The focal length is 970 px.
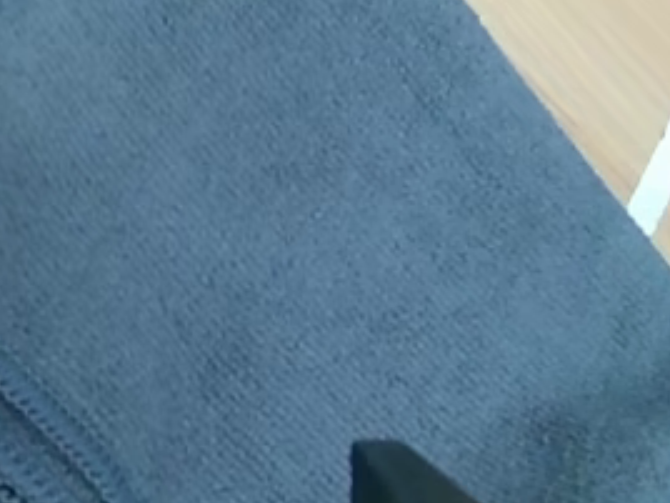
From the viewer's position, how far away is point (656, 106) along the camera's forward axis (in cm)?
32.2

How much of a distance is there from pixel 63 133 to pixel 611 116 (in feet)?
0.603

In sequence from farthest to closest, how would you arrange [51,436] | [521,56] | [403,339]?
[521,56]
[403,339]
[51,436]

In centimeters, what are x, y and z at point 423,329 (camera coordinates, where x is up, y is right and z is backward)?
(-1.8, 1.9, -22.5)

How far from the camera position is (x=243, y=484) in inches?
7.66

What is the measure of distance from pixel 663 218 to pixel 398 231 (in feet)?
0.387

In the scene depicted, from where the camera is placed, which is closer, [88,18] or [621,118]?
[88,18]

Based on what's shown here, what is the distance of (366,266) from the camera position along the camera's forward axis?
0.725 ft

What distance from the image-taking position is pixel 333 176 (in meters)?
0.221

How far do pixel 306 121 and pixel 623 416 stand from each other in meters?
0.103

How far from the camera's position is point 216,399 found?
195mm

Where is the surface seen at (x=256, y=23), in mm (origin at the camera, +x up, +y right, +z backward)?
(51, -18, -218)

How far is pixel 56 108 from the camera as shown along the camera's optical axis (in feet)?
0.616

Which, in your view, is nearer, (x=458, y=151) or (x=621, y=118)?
(x=458, y=151)

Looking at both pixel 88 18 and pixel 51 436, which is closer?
pixel 51 436

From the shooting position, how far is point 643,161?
0.312 m

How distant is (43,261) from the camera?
18.1 centimetres

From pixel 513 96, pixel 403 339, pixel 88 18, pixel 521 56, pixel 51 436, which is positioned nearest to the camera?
pixel 51 436

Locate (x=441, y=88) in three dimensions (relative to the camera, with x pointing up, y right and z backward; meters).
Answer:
(0.039, 0.025, -0.239)

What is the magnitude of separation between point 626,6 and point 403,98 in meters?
0.129

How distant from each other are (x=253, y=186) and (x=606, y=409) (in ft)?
0.330

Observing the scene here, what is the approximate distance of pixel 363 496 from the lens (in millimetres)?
101

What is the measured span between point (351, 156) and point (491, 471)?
77 mm
